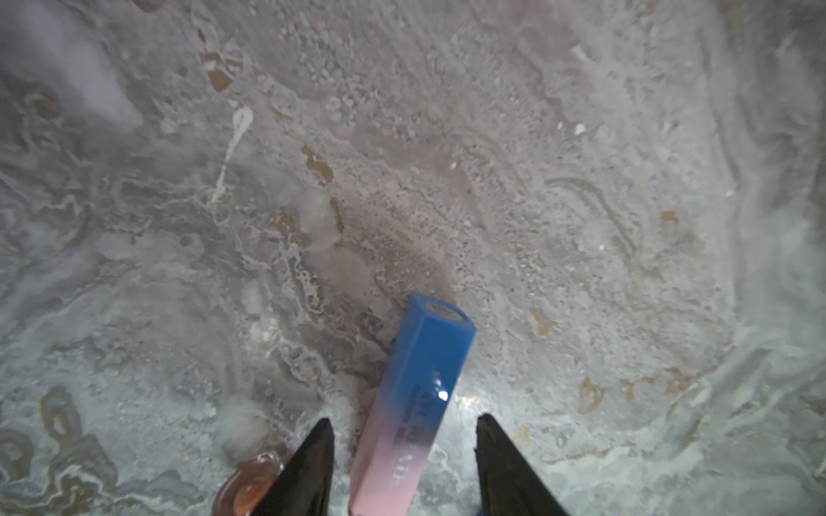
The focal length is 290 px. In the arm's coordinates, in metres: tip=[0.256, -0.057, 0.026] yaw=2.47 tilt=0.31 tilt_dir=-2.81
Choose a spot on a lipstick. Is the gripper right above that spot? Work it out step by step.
Lipstick: pixel (424, 365)
Going straight down, the gripper lands at: (405, 428)
Error right in the image ~ 0.004 m
Error up in the image ~ 0.024 m
Image right, in the arm's axes = (cos(yaw), sin(yaw)) = (cos(2.47), sin(2.47)) = (-0.783, 0.622)
Image up, in the arm's axes = (-sin(yaw), cos(yaw)) = (-0.622, -0.783)
Move = error right * image right + error up * image up = 0.004 * (-0.783, 0.622) + 0.024 * (-0.622, -0.783) = (-0.018, -0.016) m
Target = tip + move = (0.256, -0.057) + (-0.018, -0.016) = (0.238, -0.073) m
Distance to move = sqrt((-0.018)**2 + (-0.016)**2) = 0.024 m
Lined up (within 0.02 m)? 0.024 >= 0.02, so no
